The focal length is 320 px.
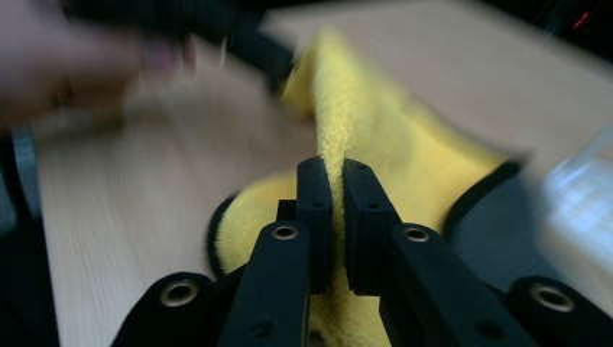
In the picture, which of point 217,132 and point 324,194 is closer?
point 324,194

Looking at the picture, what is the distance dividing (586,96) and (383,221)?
430 millimetres

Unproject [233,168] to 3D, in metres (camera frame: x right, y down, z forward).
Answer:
(-0.055, -0.004, 0.237)

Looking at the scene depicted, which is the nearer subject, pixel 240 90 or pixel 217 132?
pixel 217 132

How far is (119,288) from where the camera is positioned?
171 millimetres

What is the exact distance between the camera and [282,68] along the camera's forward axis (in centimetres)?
18.5

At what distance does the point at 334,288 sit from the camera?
9.2 centimetres

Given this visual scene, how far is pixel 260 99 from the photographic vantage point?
0.299 m

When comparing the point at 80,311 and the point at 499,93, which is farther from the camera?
the point at 499,93

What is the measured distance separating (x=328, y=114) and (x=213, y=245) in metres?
0.109

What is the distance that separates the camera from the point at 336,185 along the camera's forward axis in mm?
105

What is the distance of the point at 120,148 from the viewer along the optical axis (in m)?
0.239

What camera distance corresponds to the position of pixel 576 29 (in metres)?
1.529

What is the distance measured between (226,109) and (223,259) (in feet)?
0.490

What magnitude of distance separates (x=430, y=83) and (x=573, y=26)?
5.757 feet

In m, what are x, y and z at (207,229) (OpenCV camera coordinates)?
(-0.063, 0.036, 0.201)

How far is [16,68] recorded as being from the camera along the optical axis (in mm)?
169

